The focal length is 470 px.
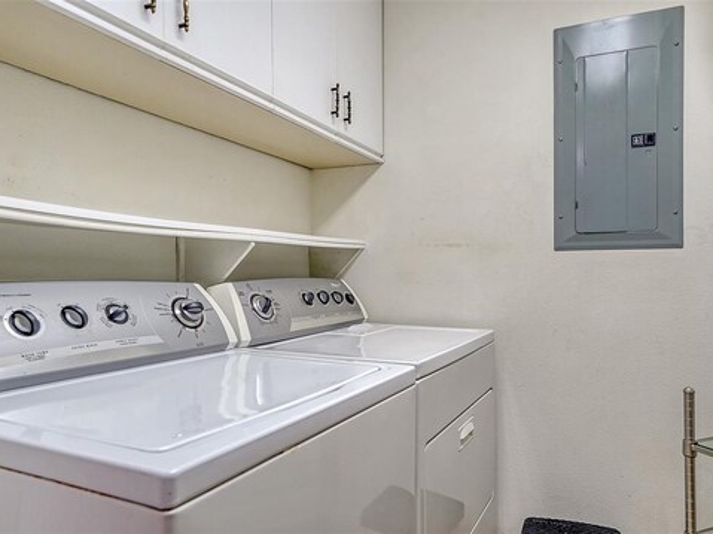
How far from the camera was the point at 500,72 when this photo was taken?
177cm

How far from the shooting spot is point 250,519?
0.58m

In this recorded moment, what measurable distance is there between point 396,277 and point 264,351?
82 cm

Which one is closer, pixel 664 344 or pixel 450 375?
pixel 450 375

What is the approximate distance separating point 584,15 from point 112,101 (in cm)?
158

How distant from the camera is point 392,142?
6.50 feet

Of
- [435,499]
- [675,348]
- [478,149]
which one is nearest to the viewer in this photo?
[435,499]

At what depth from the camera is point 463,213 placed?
1834 mm

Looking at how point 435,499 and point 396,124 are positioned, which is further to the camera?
point 396,124

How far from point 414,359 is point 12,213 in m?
0.84

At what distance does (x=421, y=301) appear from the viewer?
191 cm

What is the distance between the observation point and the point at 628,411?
5.07 ft

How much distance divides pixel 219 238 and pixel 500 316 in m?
1.06

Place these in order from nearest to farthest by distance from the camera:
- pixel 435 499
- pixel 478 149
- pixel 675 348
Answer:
pixel 435 499 < pixel 675 348 < pixel 478 149

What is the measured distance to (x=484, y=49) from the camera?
1.80m

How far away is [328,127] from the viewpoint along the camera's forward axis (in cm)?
163

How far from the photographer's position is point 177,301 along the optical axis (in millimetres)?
1269

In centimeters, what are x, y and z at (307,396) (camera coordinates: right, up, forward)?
(-8, -21, 77)

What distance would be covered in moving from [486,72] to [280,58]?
2.76ft

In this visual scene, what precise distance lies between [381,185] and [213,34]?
3.19 feet

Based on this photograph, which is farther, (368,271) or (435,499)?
(368,271)

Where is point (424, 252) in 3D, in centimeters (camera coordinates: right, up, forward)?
(29, 6, 191)

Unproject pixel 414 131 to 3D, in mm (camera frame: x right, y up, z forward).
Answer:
(248, 567, 1935)
